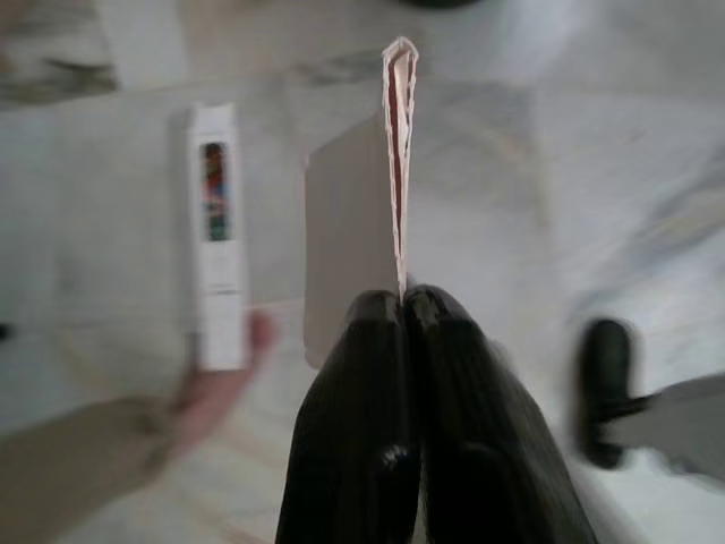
How much distance separates the camera from the spot at pixel [571, 294] in cm? Leave out the unit. 61.0
What's the depth to the spot at pixel [272, 322] in cm? Leave out the unit. 62.2
Could you figure out which of the spot at pixel [263, 360] and the spot at pixel [53, 86] is farther away? spot at pixel [53, 86]
Which of the two, the spot at pixel [489, 175] or the spot at pixel [71, 53], is further from the camera? spot at pixel [71, 53]
So how far away from us is the spot at pixel [241, 256] in this picture in cm? Leave out the unit. 62.0
How far apart are the spot at pixel [489, 175] and the spot at pixel [53, 86] in real space, point to point in cm? Leave out the unit. 75.6
